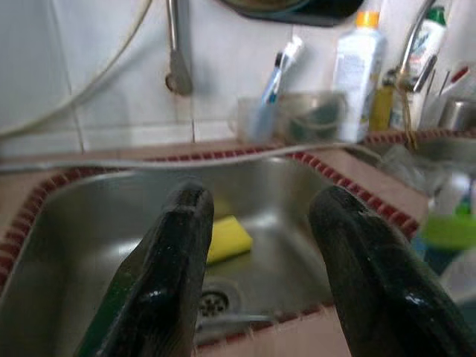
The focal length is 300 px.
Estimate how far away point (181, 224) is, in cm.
7.1
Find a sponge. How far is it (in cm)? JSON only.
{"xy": [232, 241], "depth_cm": 51.2}
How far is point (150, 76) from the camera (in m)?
0.491
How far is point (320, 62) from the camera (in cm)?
59.0
